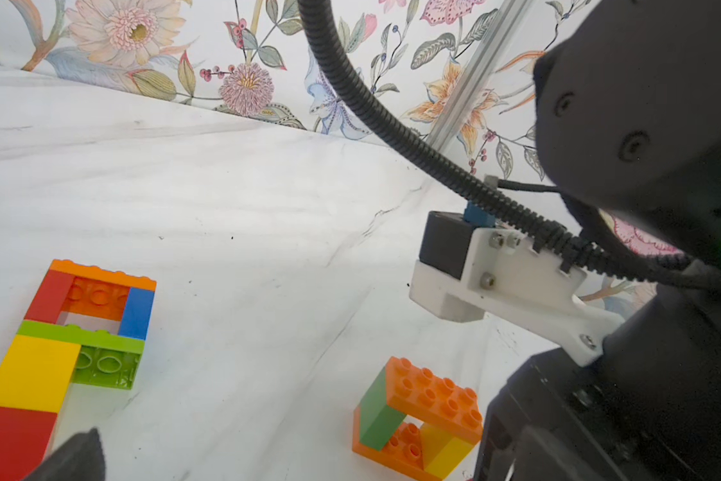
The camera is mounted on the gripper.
Which has fewer pixel columns between it and the image's left edge: the orange brick at x=422, y=394 or the yellow brick at x=36, y=368?
a: the yellow brick
b: the orange brick
a
If the picture were rotated 90 degrees to the right, would the green brick at x=379, y=416 sit below or above the yellow brick at x=36, y=368?
a: below
b: above
a
With the camera's rightward direction counted as positive, is the sideways correction the gripper needs to line up with the orange brick at x=422, y=394 positive or negative?
a: negative
b: positive
b
